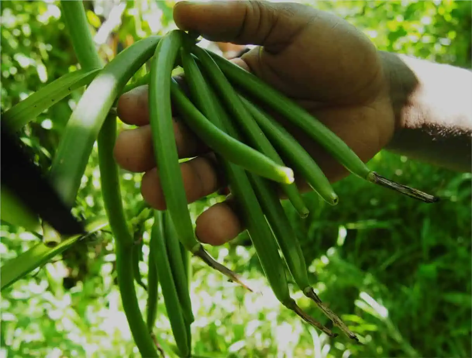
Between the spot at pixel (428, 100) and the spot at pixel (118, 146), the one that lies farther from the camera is the spot at pixel (428, 100).
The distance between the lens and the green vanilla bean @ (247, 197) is 351mm.
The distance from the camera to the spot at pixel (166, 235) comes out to 403mm.
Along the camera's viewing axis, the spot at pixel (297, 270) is 339mm out.
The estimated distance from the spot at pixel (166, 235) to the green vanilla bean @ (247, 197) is 77mm.
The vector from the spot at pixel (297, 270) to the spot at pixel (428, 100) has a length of 234mm.
